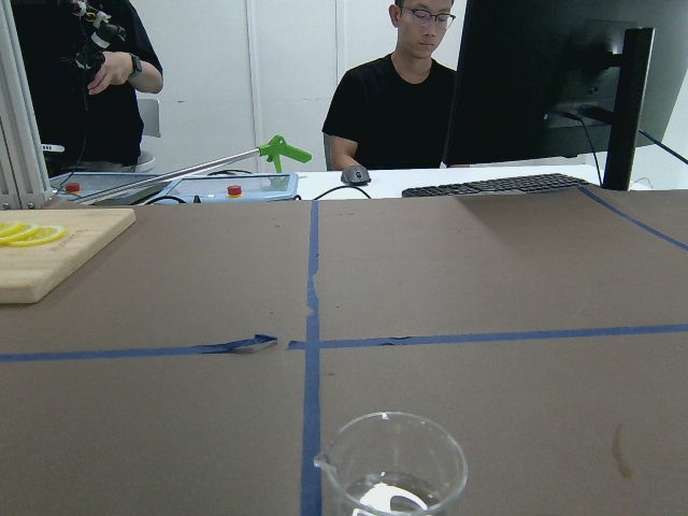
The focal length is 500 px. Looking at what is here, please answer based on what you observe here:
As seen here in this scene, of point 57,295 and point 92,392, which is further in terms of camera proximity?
point 57,295

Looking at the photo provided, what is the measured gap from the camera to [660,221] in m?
0.622

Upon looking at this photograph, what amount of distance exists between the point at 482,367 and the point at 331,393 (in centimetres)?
10.5

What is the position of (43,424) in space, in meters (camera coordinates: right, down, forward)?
(-0.174, 0.097, 0.285)

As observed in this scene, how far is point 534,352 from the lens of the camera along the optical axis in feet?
1.156

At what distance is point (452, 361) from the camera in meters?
0.342

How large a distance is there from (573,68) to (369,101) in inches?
35.72

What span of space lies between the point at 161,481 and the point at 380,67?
159.8 cm

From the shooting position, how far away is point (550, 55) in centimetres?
76.5

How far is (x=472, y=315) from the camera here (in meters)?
0.404

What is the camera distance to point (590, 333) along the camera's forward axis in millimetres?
375

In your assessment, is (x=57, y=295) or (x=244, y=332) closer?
(x=244, y=332)

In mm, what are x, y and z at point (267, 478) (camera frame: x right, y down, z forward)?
(-39, 111, 247)

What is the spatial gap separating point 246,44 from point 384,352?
236.3 centimetres

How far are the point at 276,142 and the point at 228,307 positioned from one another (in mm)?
894

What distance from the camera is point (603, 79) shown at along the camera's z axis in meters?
0.826

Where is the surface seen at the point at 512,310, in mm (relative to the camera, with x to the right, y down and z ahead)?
(138, 45, 411)

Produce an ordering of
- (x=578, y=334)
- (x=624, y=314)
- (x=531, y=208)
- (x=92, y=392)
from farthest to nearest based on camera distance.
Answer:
(x=531, y=208)
(x=624, y=314)
(x=578, y=334)
(x=92, y=392)

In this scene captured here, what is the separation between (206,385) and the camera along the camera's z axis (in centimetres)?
31.9

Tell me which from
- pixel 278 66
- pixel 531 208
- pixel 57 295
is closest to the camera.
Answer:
pixel 57 295

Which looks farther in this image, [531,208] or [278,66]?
[278,66]

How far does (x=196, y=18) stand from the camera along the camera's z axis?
2335 mm

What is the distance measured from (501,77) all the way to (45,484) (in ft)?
2.432
